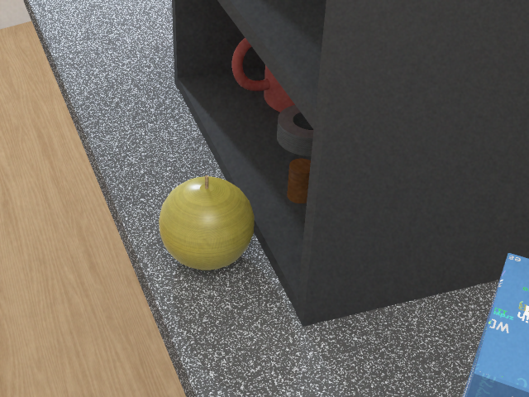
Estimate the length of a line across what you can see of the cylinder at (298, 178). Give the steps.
Actual size ≈ 3.5 cm
Edges: (296, 203), (300, 159)
Size in the image = sqrt((300 - 296)^2 + (203 - 159)^2) = 44 px
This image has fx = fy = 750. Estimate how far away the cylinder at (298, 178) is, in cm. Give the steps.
Depth = focal length * actual size / size in the image = 750 * 3.5 / 44 = 59.7 cm
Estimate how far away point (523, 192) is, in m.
0.514
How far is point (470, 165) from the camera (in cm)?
48.0
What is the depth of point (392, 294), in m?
0.531
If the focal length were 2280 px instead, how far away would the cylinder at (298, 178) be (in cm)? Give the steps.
Depth = focal length * actual size / size in the image = 2280 * 3.5 / 44 = 181.4 cm
